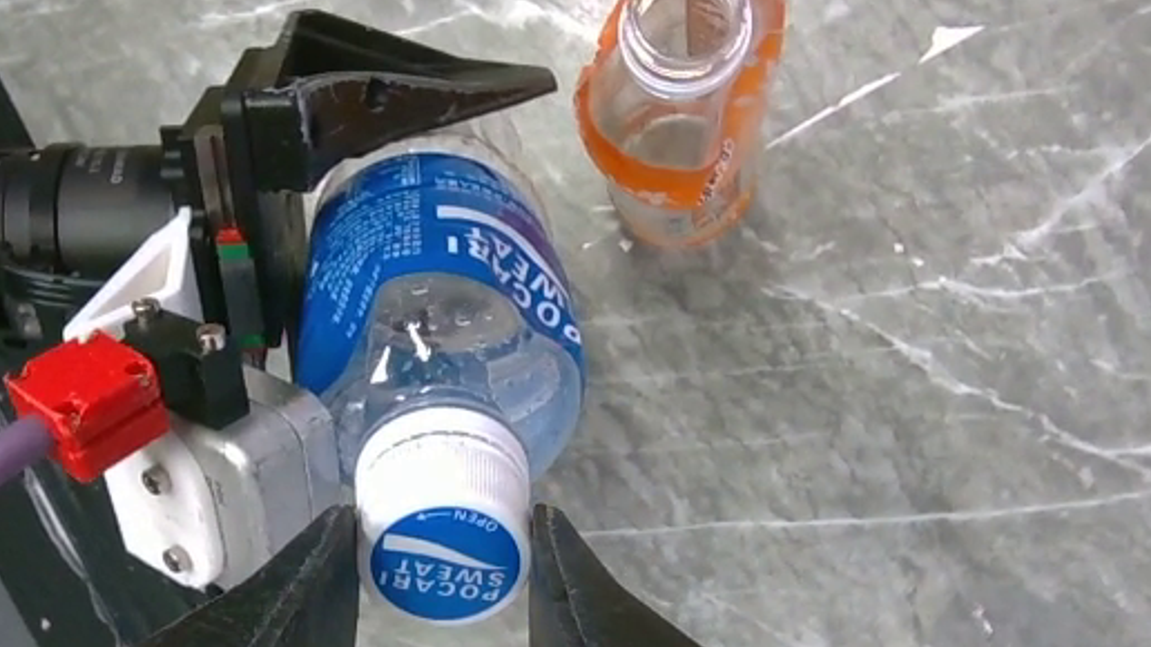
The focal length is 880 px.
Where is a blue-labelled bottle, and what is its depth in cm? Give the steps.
Pixel: (442, 358)
Edge pixels: (332, 415), (578, 335)
Span in pixels = √((578 - 332)² + (415 - 335)²) = 259 px
Actual span ≈ 5.5 cm
Distance = focal length · actual span / span in pixels = 880 · 5.5 / 259 = 18.7 cm
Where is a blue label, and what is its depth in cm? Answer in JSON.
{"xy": [447, 558], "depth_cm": 13.8}
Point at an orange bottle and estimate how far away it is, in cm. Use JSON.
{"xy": [670, 99], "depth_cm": 21.2}
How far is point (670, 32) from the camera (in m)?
0.205
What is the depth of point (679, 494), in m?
0.428
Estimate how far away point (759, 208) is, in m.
0.404
